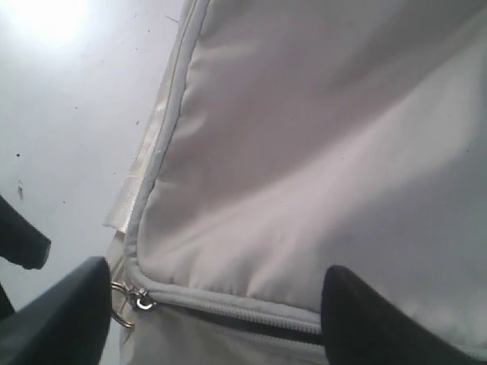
Operator: Along the gripper's forward direction, how far do the fingertips have left to the bag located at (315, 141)?
Robot: The gripper's remaining advance to be level with the bag is 144mm.
Operator: How far should you strafe to line up with the bag?
Robot: Compared with the fingertips, the bag sits off to the side by 61mm to the right.
